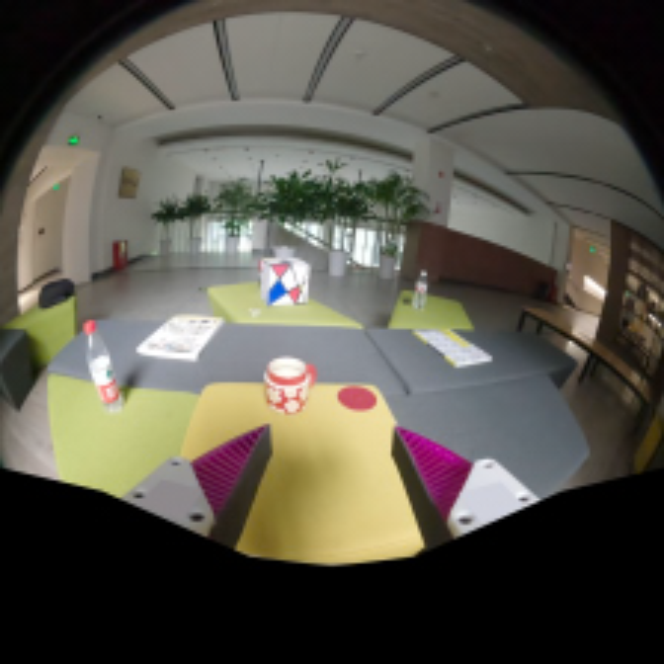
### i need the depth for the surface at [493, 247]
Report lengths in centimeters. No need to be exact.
About 516 cm from the camera.

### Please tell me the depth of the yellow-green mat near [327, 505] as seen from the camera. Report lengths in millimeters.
323 mm from the camera.

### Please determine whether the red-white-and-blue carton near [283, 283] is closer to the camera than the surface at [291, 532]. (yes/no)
No.

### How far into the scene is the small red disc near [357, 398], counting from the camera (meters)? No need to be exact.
Around 0.58 m.

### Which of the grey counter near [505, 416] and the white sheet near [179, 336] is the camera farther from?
I'd go with the white sheet.

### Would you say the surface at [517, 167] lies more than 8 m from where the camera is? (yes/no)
No.

